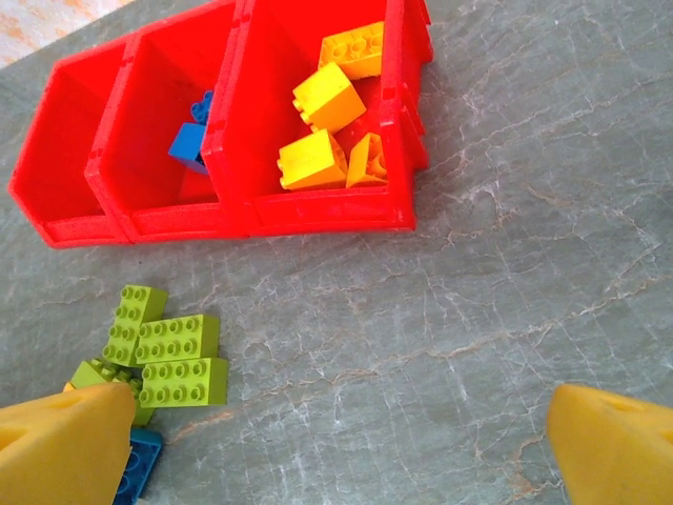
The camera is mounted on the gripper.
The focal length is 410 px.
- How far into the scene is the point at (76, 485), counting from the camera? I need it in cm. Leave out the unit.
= 7.4
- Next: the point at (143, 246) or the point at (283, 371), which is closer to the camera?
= point at (283, 371)
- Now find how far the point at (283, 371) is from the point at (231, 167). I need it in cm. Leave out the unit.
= 14.0
